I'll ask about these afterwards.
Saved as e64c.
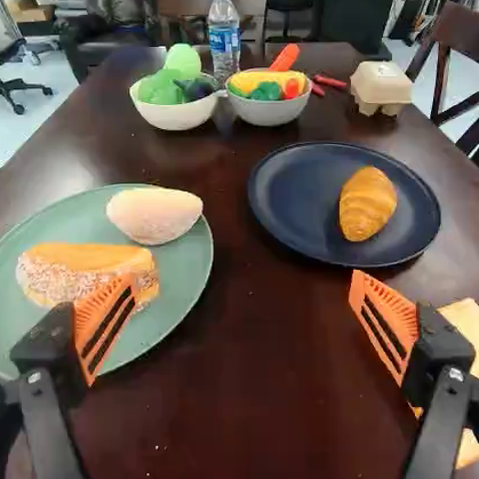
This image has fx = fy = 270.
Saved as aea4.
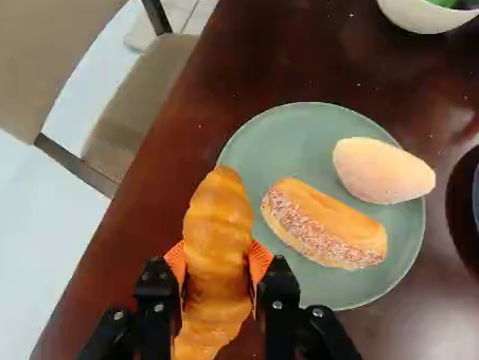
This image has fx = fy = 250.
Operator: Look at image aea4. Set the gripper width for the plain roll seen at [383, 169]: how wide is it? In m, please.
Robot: 0.066
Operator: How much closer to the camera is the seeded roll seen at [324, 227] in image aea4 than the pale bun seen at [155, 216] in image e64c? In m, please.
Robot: 0.054
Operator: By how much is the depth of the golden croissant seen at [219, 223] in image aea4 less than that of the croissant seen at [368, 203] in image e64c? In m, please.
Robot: 0.169
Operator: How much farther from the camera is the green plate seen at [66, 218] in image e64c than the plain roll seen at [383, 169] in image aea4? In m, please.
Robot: 0.083
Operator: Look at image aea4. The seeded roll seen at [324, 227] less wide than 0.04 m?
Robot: nope
